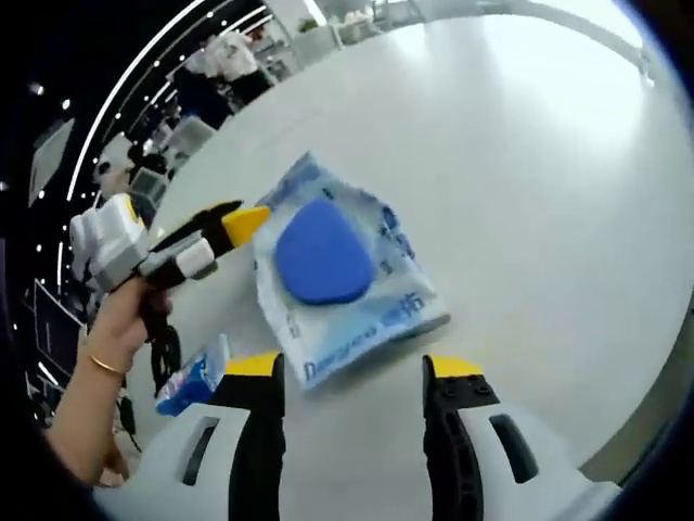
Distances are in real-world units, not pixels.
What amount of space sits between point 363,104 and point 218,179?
0.337m

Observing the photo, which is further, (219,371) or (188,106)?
(188,106)

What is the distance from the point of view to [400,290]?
14.1 centimetres

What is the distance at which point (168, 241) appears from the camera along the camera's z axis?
0.187 metres

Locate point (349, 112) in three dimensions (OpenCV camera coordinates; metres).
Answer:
(-0.003, -0.221, 0.305)

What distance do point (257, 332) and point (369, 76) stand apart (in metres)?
0.485

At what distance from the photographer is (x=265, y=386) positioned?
0.074 metres

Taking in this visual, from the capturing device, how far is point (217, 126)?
5.872 feet

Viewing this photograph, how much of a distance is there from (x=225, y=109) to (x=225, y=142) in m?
2.062

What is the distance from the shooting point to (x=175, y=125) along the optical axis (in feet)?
6.881

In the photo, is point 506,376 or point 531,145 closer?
point 506,376

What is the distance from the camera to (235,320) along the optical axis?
0.208m

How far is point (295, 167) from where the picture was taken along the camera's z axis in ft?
0.757

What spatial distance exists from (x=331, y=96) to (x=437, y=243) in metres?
0.392

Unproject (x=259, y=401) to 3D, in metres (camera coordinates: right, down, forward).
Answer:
(-0.032, 0.051, 0.065)

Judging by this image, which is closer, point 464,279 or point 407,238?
point 464,279

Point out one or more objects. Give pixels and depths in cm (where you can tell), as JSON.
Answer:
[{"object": "white table", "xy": [542, 163]}, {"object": "crinkled blue-and-white plastic packet", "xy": [380, 316], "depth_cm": 13.8}, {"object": "smaller blue-and-white packet", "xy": [195, 380], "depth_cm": 15.2}]

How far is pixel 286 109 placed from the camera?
0.453 meters
